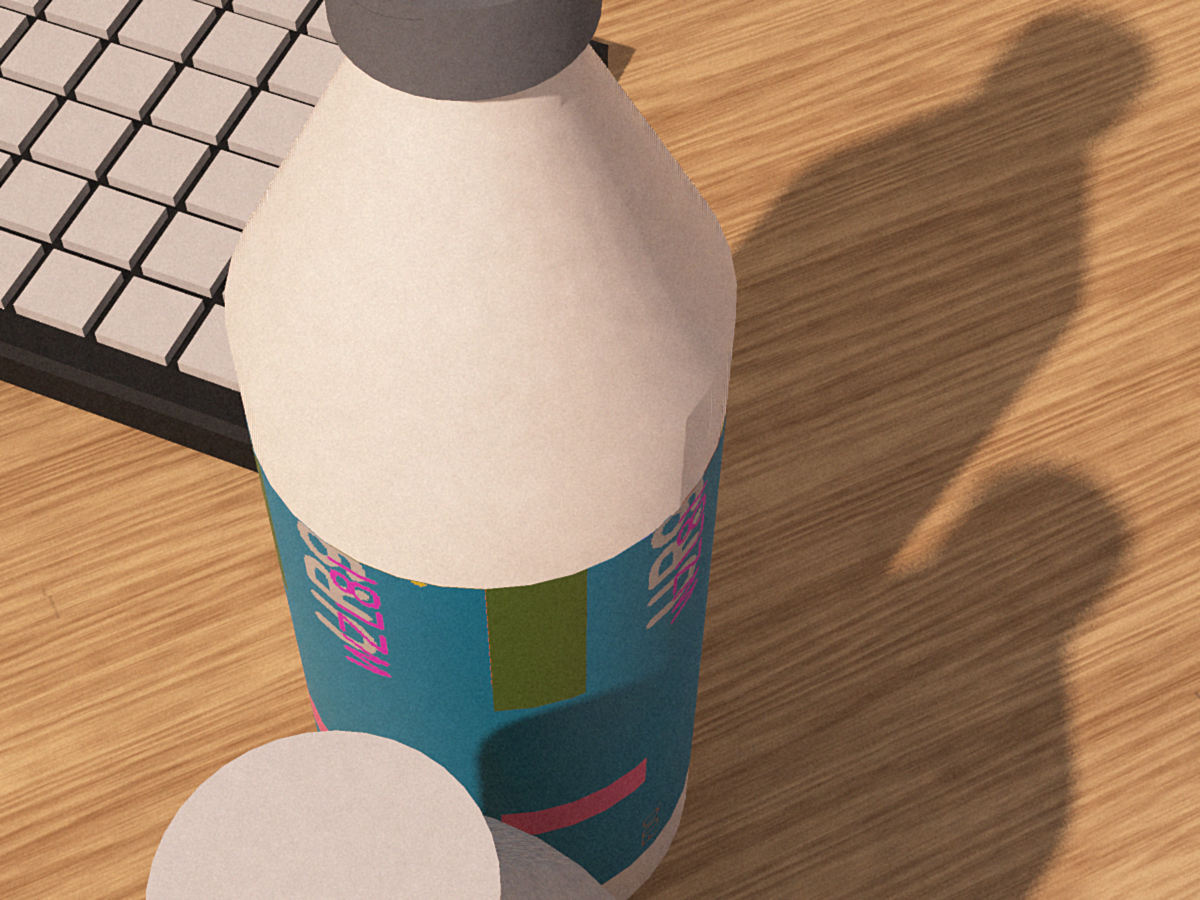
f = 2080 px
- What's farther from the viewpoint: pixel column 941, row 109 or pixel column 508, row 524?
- Pixel column 941, row 109
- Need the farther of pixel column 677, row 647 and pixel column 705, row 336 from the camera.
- Pixel column 677, row 647
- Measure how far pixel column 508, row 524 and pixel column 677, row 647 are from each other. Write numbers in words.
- Six centimetres
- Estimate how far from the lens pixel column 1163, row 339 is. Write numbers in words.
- Forty-four centimetres
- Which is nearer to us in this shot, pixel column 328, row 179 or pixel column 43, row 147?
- Pixel column 328, row 179
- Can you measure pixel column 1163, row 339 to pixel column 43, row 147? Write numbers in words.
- Twenty-four centimetres
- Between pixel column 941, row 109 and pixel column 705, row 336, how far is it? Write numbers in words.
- Twenty-four centimetres
